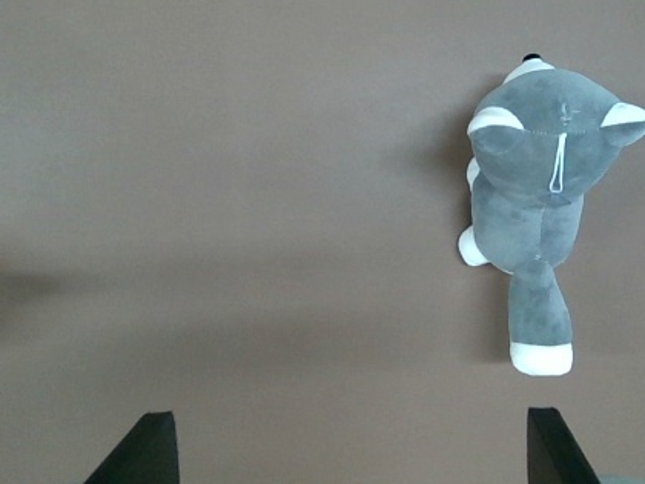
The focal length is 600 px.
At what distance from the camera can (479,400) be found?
0.609 meters

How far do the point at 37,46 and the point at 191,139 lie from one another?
17.4 centimetres

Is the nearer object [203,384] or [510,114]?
[510,114]

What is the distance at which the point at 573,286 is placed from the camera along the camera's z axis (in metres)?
0.586

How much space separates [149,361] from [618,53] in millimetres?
566

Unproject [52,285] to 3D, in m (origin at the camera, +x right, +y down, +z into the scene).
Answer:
(-0.267, 0.042, 0.631)

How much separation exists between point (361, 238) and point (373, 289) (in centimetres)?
5.3

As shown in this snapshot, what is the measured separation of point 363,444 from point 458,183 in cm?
28.6

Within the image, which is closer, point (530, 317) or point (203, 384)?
point (530, 317)

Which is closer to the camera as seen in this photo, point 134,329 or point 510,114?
point 510,114

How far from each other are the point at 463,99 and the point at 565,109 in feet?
0.559

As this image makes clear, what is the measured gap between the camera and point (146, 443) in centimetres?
14.1

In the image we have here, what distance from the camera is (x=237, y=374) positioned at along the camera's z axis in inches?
24.66

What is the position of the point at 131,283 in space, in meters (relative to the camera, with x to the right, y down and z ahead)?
(-0.189, 0.041, 0.624)

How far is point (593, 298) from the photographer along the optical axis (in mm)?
586

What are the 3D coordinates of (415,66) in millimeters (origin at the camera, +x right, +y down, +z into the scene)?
(92, -174, 574)

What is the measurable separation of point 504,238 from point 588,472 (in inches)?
16.28

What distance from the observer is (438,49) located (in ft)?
1.869

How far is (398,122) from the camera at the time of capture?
1.909 feet

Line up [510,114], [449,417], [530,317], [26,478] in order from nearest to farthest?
[510,114], [530,317], [449,417], [26,478]

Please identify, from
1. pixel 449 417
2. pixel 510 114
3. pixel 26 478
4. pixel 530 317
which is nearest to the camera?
pixel 510 114

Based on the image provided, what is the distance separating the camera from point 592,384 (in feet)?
1.957

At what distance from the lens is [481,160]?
1.502 ft
